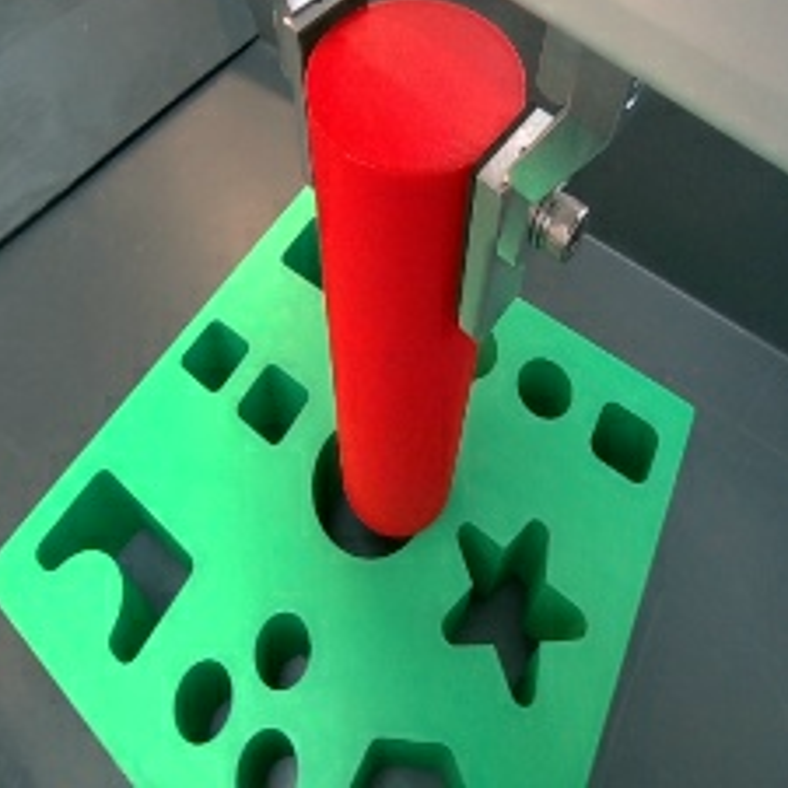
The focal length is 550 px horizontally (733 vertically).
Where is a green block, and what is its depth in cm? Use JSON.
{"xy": [211, 579], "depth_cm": 22.2}
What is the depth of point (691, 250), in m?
0.339
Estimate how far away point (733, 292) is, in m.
0.333
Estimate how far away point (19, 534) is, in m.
0.233
